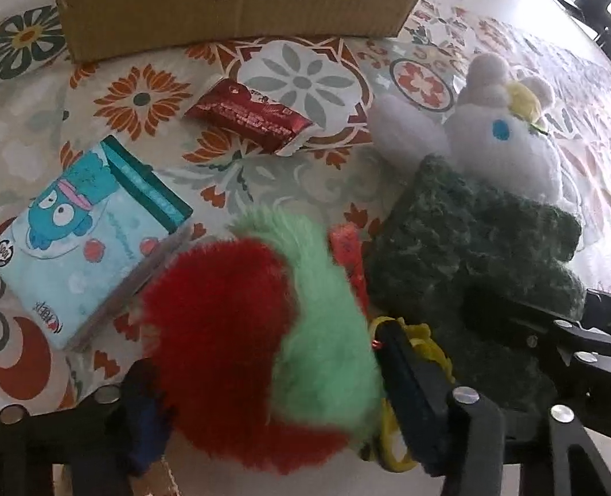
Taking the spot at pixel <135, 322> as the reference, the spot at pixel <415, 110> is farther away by 3.5 centimetres.
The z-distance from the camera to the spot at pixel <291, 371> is 7.6 centimetres.
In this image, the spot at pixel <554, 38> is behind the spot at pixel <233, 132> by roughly 23.6 centimetres.
